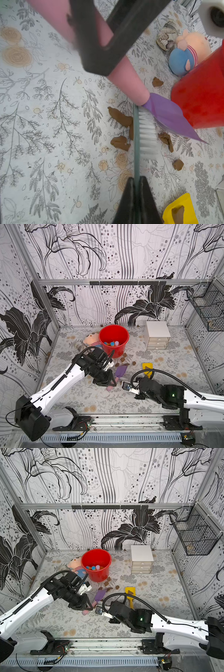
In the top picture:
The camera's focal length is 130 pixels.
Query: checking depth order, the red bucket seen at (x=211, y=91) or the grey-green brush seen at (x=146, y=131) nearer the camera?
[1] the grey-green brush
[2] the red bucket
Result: [1]
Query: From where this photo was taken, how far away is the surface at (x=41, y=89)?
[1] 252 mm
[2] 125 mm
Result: [1]
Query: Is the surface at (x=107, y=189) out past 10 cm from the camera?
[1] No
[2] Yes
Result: [2]
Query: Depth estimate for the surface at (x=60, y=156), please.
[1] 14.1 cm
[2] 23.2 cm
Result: [2]
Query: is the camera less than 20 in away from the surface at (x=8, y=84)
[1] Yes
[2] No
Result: [1]
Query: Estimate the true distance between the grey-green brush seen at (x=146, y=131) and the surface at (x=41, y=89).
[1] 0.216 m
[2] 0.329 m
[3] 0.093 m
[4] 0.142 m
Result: [1]
